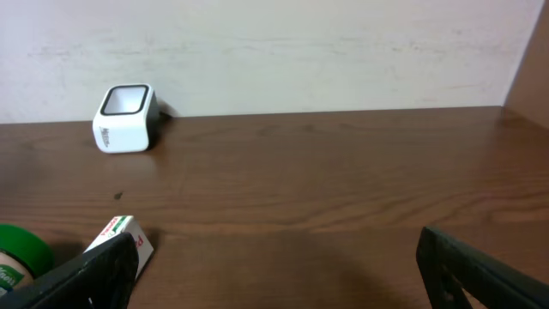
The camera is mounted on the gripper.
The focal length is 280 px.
To line the gripper up with the box at (123, 223), it needs to move 14.3 centimeters to the left.
To be level with the box at (123, 223), the gripper must still advance 14.0 centimeters.
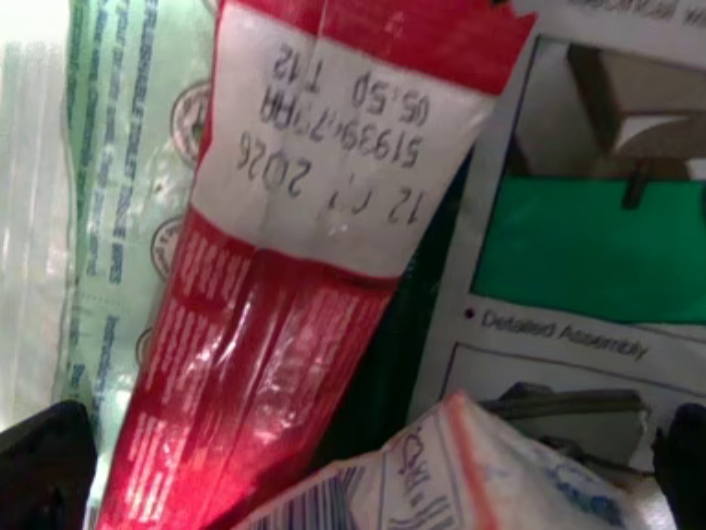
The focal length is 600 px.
To line the gripper up with the barcode at (307, 527), it needs to move 0.8 centimeters to the left.
